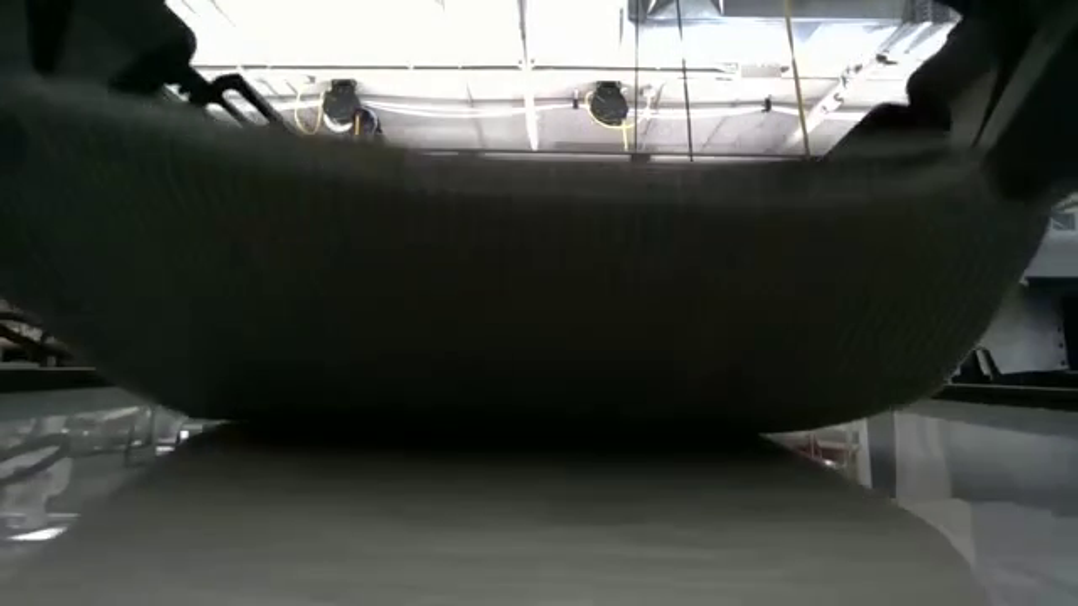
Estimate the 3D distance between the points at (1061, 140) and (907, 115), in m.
0.10
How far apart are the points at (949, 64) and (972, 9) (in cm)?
4.4
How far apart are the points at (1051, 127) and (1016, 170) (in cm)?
1.4
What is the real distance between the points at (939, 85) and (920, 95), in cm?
0.9
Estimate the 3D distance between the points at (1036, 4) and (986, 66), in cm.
1.7
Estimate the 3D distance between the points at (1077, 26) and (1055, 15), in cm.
1.5
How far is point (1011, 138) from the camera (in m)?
0.12
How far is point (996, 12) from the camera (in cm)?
17.5
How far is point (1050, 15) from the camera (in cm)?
13.6
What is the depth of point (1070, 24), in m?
0.12
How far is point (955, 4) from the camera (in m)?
0.18
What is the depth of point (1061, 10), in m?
0.13
